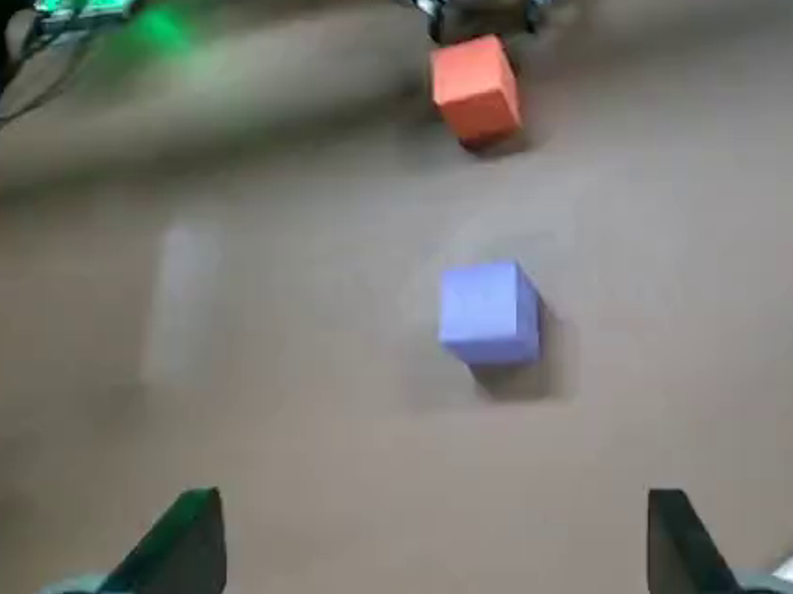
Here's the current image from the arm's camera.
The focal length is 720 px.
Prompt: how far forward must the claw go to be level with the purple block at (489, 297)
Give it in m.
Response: 0.371 m.

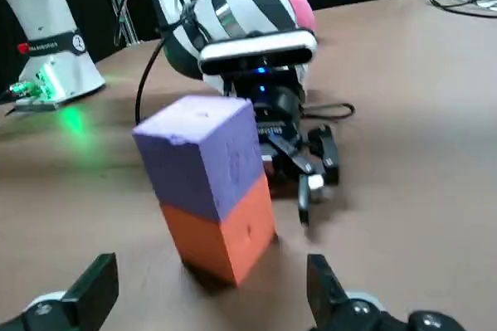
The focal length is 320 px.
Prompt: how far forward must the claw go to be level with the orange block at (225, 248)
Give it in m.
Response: 0.058 m.

